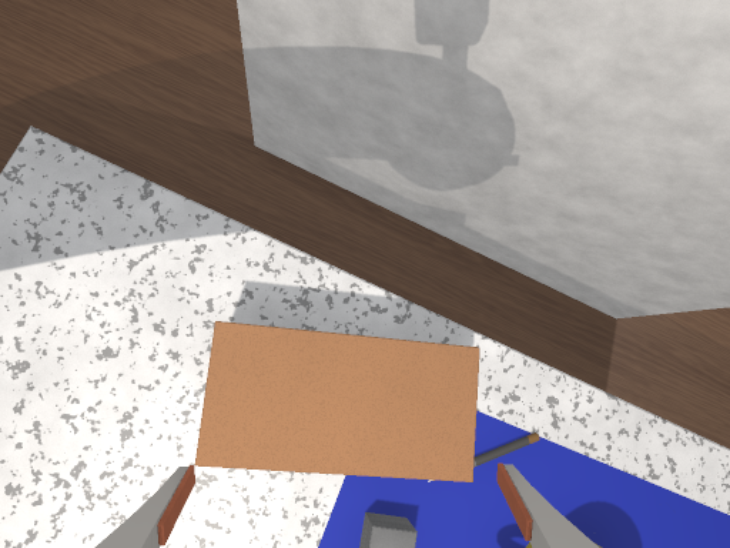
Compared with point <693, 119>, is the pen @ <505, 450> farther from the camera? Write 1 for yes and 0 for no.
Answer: 0
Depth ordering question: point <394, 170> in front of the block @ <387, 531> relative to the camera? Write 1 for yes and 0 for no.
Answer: 0
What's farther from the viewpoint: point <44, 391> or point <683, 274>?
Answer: point <683, 274>
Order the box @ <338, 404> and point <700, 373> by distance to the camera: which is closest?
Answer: the box @ <338, 404>
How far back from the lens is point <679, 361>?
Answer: roughly 135.1 centimetres
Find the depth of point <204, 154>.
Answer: roughly 122.5 centimetres
